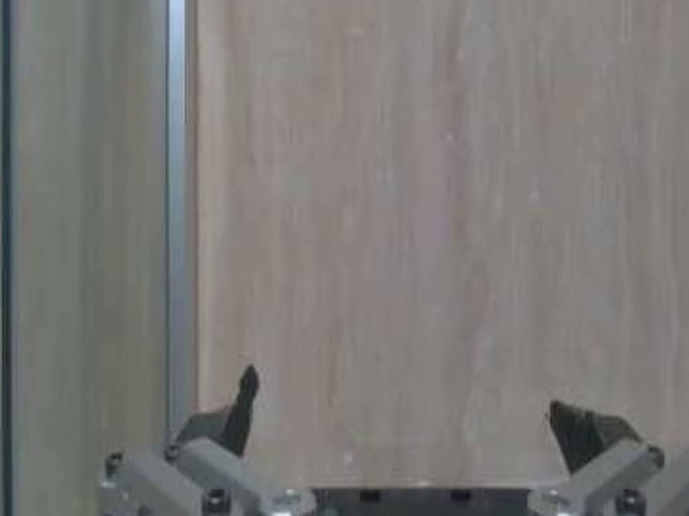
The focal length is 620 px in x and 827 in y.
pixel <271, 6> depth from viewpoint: 31.4 in.
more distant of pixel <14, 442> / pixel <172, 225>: Pixel <172, 225>.
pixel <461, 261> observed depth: 30.9 in.
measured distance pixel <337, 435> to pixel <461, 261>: 8.9 in.
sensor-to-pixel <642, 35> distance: 31.3 in.
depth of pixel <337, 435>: 30.5 in.
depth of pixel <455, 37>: 31.3 in.
